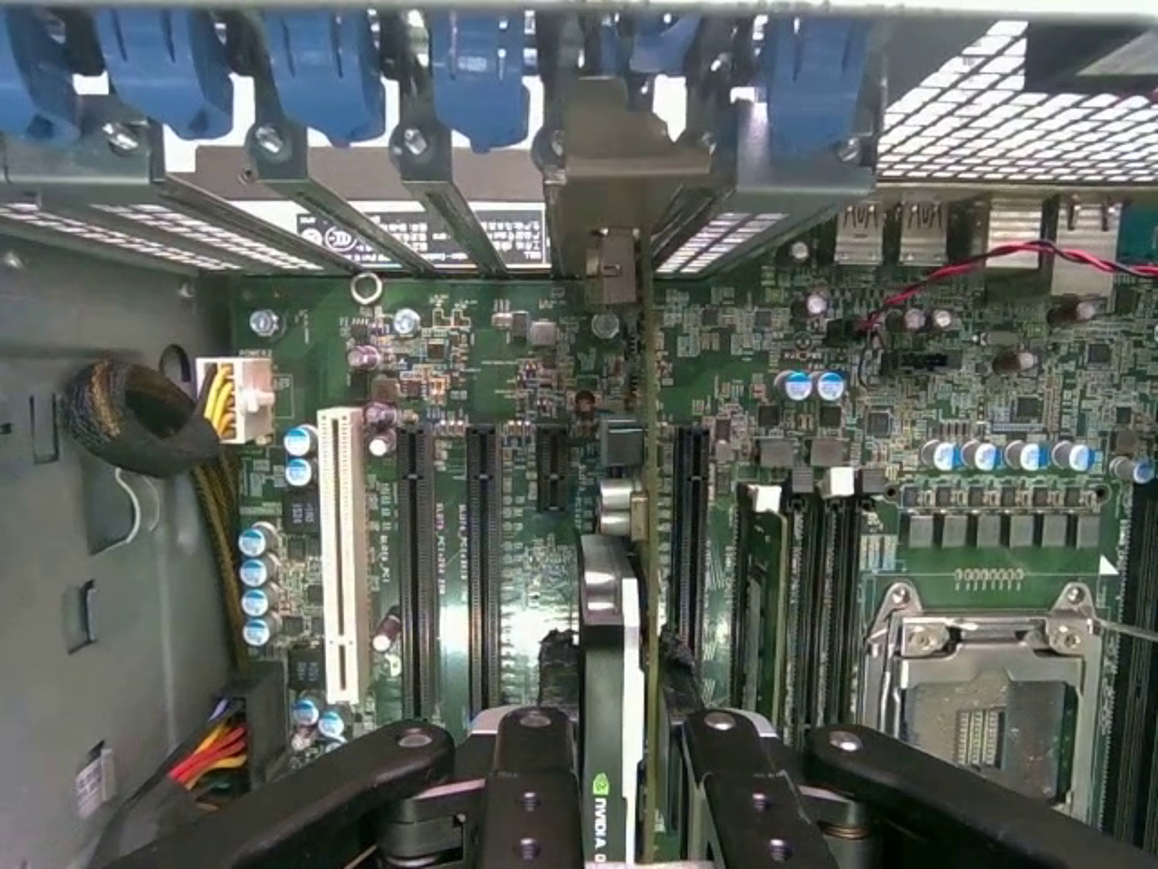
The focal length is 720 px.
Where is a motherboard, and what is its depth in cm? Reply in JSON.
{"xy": [898, 507], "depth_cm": 21.8}
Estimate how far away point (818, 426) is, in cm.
21.5
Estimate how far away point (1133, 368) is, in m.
0.215
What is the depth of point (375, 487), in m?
0.212
